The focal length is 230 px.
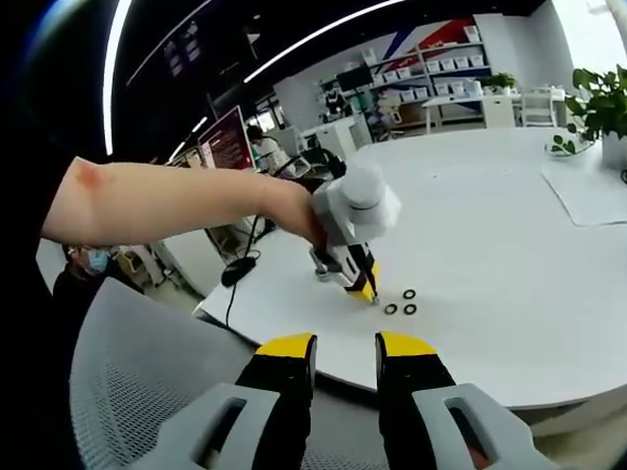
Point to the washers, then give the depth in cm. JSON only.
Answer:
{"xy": [409, 309], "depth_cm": 29.3}

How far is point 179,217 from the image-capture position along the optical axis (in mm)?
196

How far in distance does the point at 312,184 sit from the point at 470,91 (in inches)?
132.10

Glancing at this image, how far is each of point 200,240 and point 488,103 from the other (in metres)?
3.567

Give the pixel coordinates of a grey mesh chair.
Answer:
[138, 407]

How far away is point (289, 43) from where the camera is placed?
3.426m

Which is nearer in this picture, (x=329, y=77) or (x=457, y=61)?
(x=457, y=61)

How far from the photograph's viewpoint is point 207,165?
3.046ft

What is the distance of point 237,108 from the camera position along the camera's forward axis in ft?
2.210

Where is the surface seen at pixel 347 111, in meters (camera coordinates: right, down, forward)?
(0.675, -2.701, 4.402)

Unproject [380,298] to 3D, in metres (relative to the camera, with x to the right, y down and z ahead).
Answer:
(0.103, 0.099, 0.335)

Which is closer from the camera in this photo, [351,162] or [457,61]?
[351,162]

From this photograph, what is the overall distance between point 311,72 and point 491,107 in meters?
4.907

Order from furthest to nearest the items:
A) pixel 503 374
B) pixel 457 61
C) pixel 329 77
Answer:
pixel 329 77, pixel 457 61, pixel 503 374

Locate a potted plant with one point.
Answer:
(614, 109)

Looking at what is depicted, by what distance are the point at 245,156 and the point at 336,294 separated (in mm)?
586

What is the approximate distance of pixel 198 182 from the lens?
199mm

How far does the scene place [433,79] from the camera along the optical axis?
3.684m

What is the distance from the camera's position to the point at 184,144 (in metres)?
5.068

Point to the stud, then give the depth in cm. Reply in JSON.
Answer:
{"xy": [375, 299], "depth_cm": 32.9}

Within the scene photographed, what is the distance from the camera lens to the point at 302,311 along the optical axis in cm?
38.4
